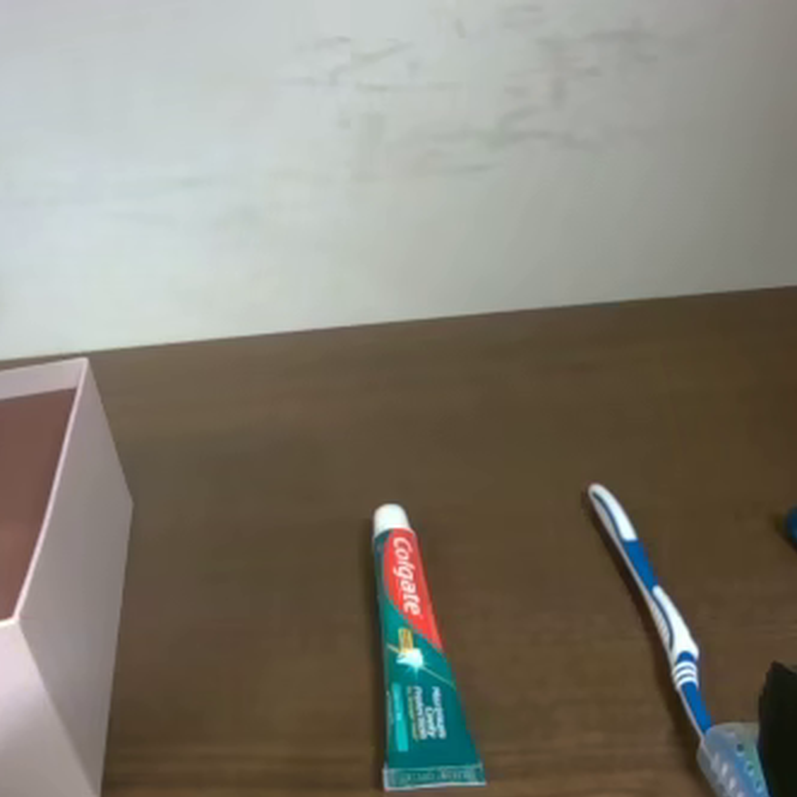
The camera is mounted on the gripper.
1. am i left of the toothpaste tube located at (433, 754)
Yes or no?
Yes
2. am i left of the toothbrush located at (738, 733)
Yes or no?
Yes
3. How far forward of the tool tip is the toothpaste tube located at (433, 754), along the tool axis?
About 12.6 centimeters
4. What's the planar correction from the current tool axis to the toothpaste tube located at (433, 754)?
Right: 3.0 centimeters / down: 14.3 centimeters
